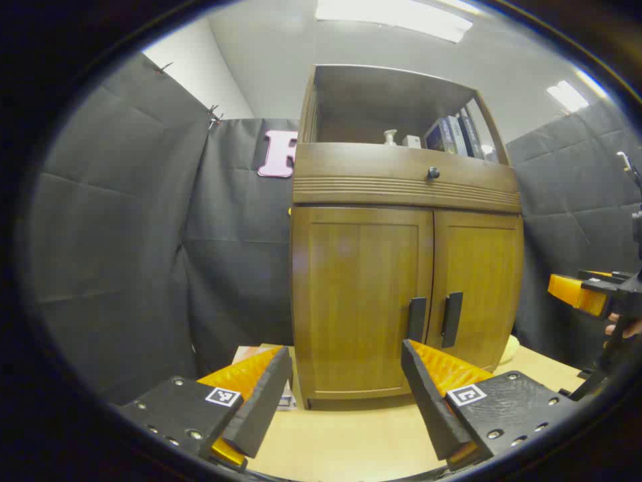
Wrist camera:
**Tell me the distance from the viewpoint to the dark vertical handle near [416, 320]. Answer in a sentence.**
I'd estimate 378 millimetres.

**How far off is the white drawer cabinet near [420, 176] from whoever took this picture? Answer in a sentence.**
I can't answer that: there isn't a white drawer cabinet in the photo.

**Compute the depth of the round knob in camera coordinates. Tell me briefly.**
Roughly 408 millimetres from the viewpoint.

